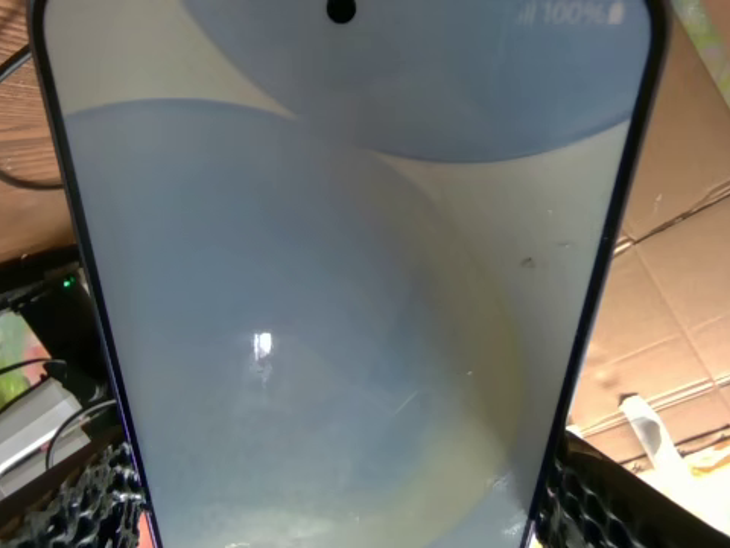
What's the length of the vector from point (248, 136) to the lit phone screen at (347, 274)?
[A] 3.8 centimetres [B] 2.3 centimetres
[B] 2.3 centimetres
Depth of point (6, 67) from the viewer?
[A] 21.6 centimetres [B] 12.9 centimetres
[A] 21.6 centimetres
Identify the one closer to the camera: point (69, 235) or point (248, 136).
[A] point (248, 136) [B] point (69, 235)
[A] point (248, 136)
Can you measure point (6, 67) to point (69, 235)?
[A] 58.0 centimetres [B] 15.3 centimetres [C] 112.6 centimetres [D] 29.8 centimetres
[D] 29.8 centimetres
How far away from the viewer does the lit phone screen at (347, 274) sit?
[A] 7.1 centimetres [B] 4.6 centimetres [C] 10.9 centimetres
[A] 7.1 centimetres
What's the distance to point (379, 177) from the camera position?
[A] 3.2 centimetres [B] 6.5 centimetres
[B] 6.5 centimetres
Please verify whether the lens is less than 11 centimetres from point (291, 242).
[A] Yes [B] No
[A] Yes
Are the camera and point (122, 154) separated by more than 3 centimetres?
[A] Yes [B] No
[A] Yes
